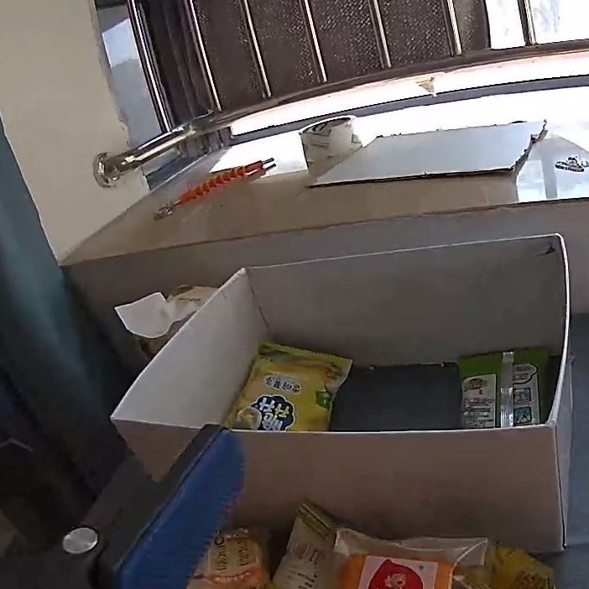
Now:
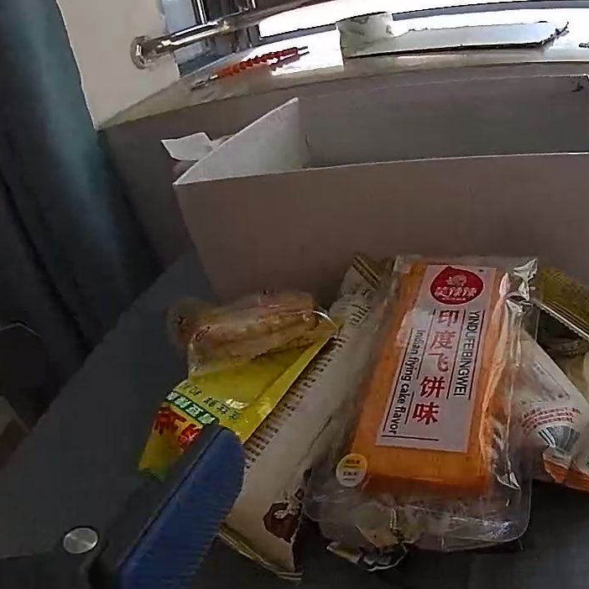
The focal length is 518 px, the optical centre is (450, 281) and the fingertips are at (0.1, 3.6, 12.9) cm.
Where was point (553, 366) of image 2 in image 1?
out of view
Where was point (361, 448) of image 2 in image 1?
out of view
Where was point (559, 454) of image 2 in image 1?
out of view
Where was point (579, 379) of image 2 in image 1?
out of view
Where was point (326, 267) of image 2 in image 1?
[276, 506]
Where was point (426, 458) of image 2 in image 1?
out of view
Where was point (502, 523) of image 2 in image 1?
out of view
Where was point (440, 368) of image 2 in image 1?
out of view
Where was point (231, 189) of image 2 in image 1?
[166, 432]
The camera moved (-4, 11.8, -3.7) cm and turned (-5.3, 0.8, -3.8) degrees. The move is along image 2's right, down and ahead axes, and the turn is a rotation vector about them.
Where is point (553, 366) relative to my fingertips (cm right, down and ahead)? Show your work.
Match in image 1: out of view, so can't triangulate
Depth by eye ≈ 23.6 cm
Right of the camera = (x - centre x) × depth / focal length = (553 - 450) × 23.6 / 518 = 4.7 cm
Down from the camera = (y - centre y) × depth / focal length = (366 - 281) × 23.6 / 518 = 3.9 cm
Offset = (right, down, depth) - fingertips = (4.7, 3.9, 23.6) - (0.1, 3.6, 12.9) = (4.6, 0.3, 10.7) cm
Would the fingertips close on that exact spot? no
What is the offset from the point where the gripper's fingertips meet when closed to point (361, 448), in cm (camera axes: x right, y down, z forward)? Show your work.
Match in image 1: out of view, so can't triangulate
Depth by eye ≈ 19.3 cm
Right of the camera ≈ -3.5 cm
Down from the camera ≈ 6.5 cm
Offset = (right, down, depth) - fingertips = (-3.5, 6.5, 19.3) - (0.1, 3.6, 12.9) = (-3.6, 2.9, 6.4) cm
Would the fingertips close on that exact spot? no
